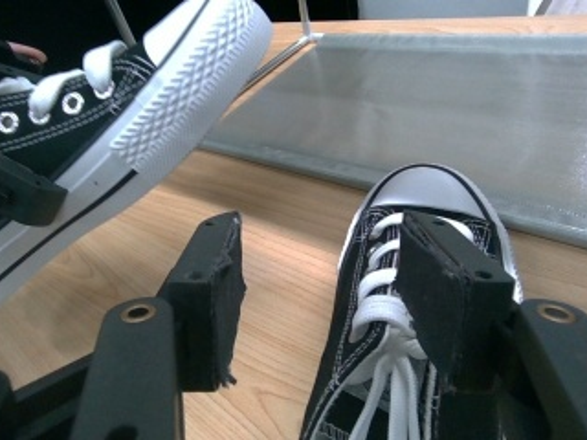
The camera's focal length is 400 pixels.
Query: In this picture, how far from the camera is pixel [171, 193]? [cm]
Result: The distance between the lens and pixel [171, 193] is 37.5 cm.
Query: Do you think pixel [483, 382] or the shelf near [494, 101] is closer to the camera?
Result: In the depth comparison of pixel [483, 382] and the shelf near [494, 101], the closer one is pixel [483, 382].
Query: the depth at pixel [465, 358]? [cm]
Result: The distance between the lens and pixel [465, 358] is 7.4 cm.
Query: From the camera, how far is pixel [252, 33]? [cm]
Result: The distance from the camera to pixel [252, 33] is 17.1 cm.
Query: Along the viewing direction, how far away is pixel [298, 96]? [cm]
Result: Pixel [298, 96] sits 44.6 cm from the camera.
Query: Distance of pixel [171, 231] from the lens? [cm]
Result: Seen from the camera, pixel [171, 231] lies at a depth of 33.4 cm.
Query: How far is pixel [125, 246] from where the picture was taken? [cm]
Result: The scene depth at pixel [125, 246] is 33.5 cm.
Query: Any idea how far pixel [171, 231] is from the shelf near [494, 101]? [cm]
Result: A straight line from pixel [171, 231] to the shelf near [494, 101] would be 29.8 cm long.
